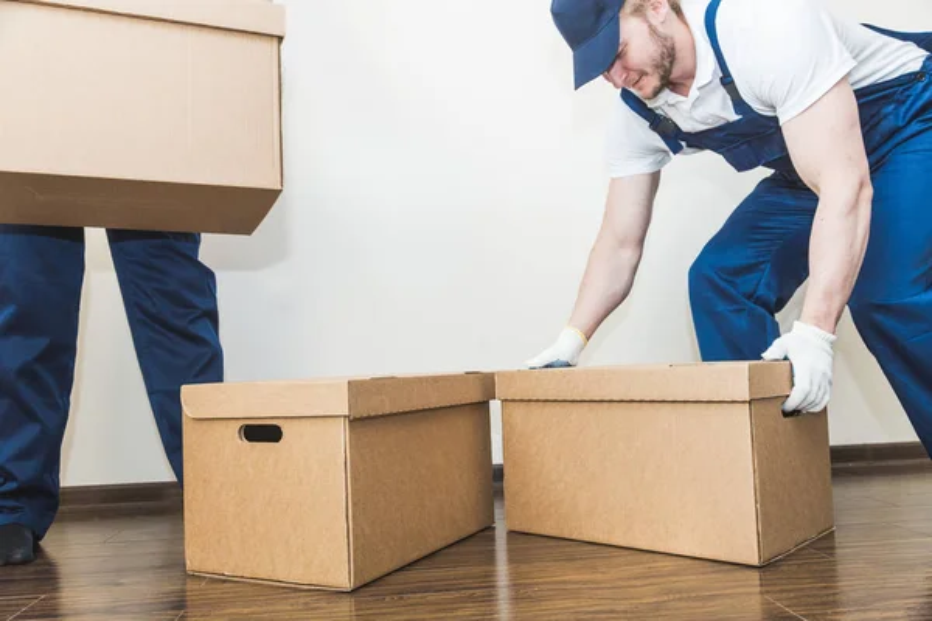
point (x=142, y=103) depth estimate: 2.03 m
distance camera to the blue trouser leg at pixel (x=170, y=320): 2.46 m
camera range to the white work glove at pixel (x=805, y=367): 2.04 m
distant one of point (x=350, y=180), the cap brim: point (x=350, y=180)
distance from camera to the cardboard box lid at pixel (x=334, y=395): 1.91 m
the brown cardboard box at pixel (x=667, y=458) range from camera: 2.04 m
